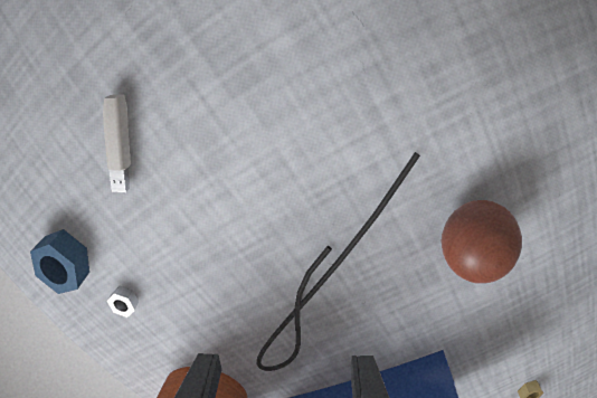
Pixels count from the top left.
Would the plug remain out ahead of the end effector after it moves 3 centimeters forward?
1) No 2) Yes
2) Yes

how far is the hand from the ball at the finger tips
1) 10 centimeters 2) 5 centimeters
1) 10 centimeters

Estimate the left/right move needed to align the gripper with the nut located at (67, 255).
1) right: 13 centimeters 2) left: 13 centimeters
2) left: 13 centimeters

is the nut located at (121, 305) left of the jaws
1) Yes 2) No
1) Yes

Looking at this wrist-camera photo, should the end effector go up or down to be pointed right at the plug?
1) down 2) up
2) up

